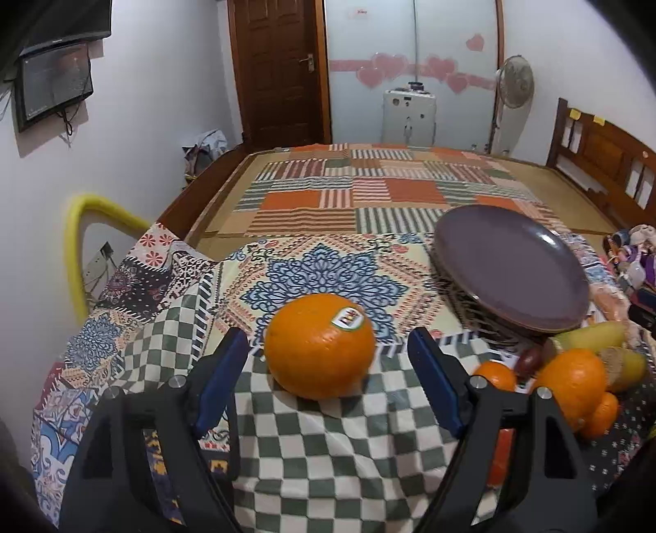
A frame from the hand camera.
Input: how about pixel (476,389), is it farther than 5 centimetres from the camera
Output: yes
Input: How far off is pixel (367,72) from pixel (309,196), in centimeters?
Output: approximately 151.5 centimetres
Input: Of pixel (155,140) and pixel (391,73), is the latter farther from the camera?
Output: yes
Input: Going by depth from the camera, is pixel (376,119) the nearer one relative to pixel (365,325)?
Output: no
